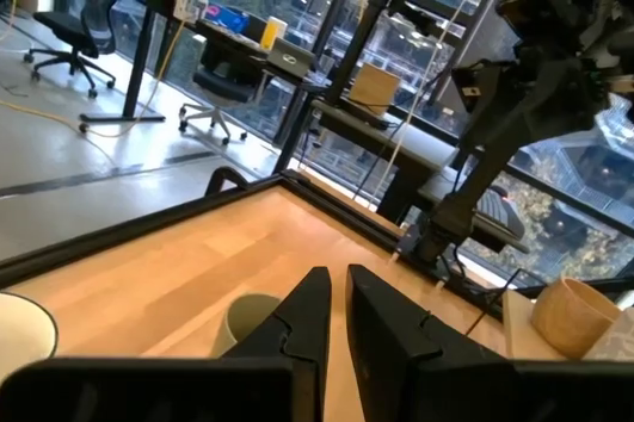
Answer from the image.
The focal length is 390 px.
**vertical distance from gripper axis to the wooden cup at column 576, row 314 (end-effector frame)? Reply in plain English.**
The up/down move of the end effector in its own frame that lines it up with the wooden cup at column 576, row 314 is 0.192 meters down.

**Suppose you drive the end effector forward by 0.1 meters. Would you still come up short of the wooden cup at column 576, row 314?**
yes

**Side of the wooden cup at column 576, row 314 with respect to the end effector: left or right? Reply in plain English.**
To line up with the wooden cup at column 576, row 314, the gripper must shift right.

